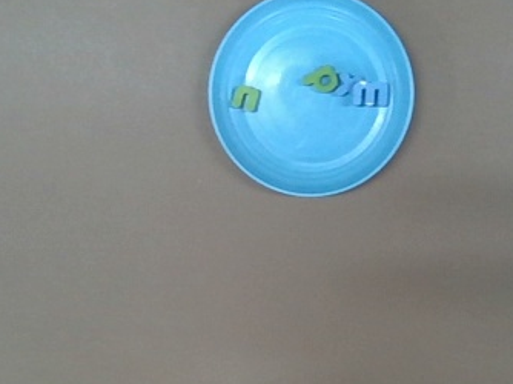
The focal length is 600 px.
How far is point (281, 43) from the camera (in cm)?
59.3
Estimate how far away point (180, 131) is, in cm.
61.5
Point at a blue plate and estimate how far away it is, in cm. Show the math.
Location: (311, 96)
Edge pixels: (209, 92), (413, 92)
Span in pixels = 413 − 209 = 204 px
Actual span ≈ 20.0 cm
Depth = focal length × actual span ÷ span in pixels = 600 × 20.0 ÷ 204 = 58.8 cm
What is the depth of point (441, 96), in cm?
60.2
